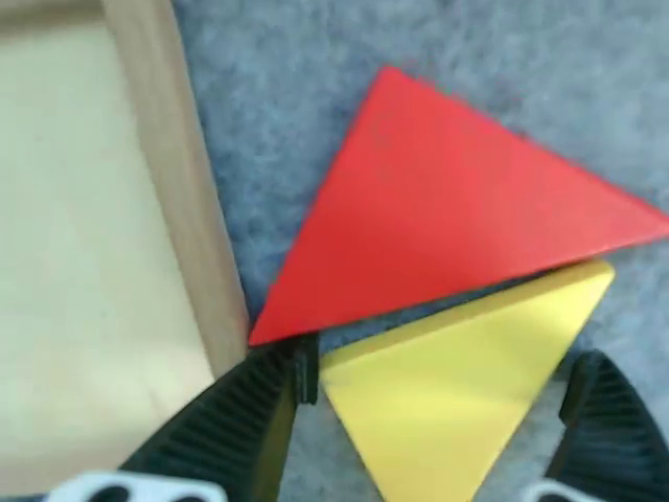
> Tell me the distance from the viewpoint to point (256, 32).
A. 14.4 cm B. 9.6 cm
B
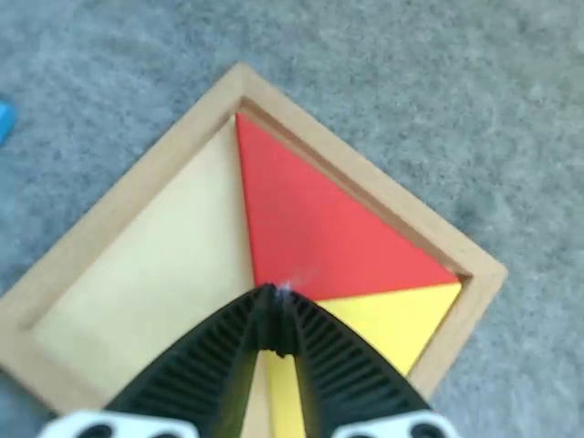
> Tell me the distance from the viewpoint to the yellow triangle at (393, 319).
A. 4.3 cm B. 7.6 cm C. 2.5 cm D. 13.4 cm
D
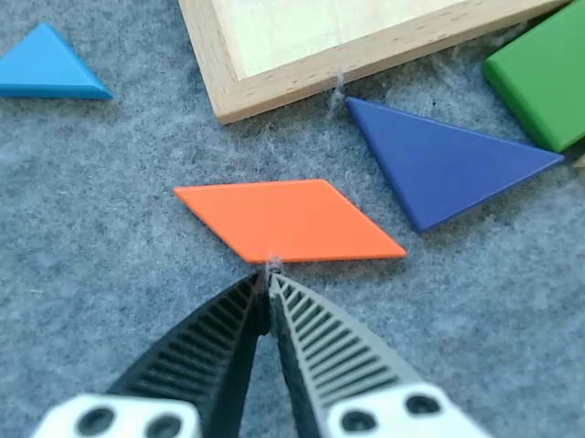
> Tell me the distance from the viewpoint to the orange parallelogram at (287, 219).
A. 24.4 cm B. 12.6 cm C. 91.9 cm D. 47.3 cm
B
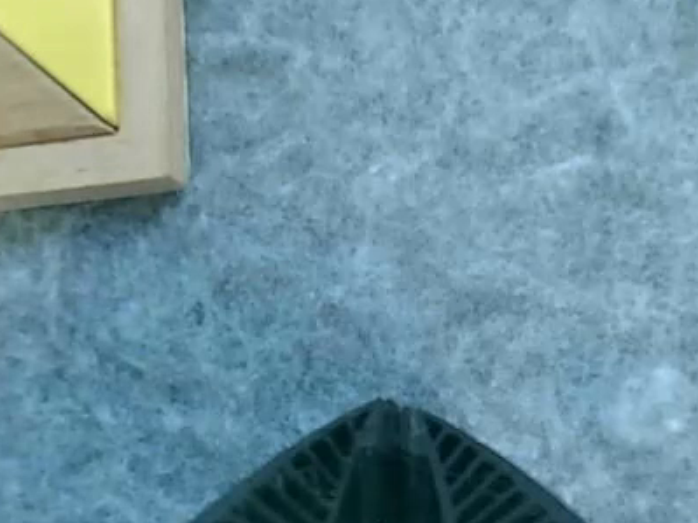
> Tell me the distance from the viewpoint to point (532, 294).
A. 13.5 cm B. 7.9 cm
A
